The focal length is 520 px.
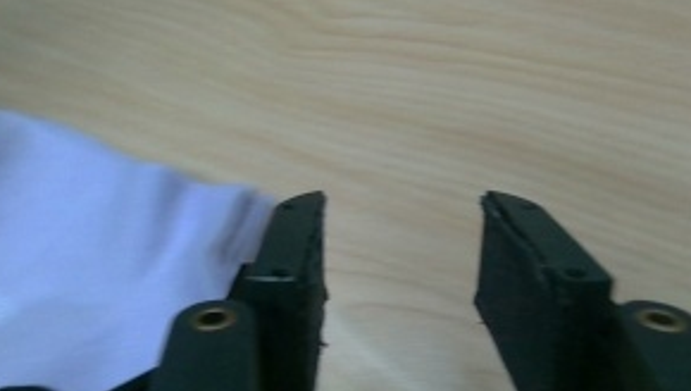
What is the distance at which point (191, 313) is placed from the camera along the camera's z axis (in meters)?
0.072

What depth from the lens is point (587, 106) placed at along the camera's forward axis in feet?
0.588

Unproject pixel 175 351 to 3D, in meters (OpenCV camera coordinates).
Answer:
(-0.021, 0.019, 0.064)

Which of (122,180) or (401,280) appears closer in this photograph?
(401,280)

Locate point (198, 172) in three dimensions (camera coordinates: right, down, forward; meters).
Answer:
(-0.053, -0.008, 0.190)

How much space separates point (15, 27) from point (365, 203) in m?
0.223

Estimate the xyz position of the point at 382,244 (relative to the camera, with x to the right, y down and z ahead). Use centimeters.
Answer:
(1.1, 1.5, 16.0)

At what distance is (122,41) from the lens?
0.814 feet

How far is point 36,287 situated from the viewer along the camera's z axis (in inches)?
6.49

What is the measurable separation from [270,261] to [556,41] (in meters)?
0.169

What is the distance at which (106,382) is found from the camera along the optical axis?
0.127m

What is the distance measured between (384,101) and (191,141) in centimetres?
7.5

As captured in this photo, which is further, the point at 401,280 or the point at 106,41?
the point at 106,41

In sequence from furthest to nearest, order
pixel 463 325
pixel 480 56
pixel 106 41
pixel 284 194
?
pixel 106 41, pixel 480 56, pixel 284 194, pixel 463 325

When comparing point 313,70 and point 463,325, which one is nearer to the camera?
point 463,325

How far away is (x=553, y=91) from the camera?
186 millimetres

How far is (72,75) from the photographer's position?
239mm

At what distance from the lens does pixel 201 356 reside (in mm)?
63

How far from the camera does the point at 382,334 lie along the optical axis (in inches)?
5.62

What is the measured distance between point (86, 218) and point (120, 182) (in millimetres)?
17

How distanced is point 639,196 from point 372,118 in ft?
0.304

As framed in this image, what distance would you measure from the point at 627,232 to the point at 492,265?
0.253ft

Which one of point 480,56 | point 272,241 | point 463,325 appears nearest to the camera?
point 272,241
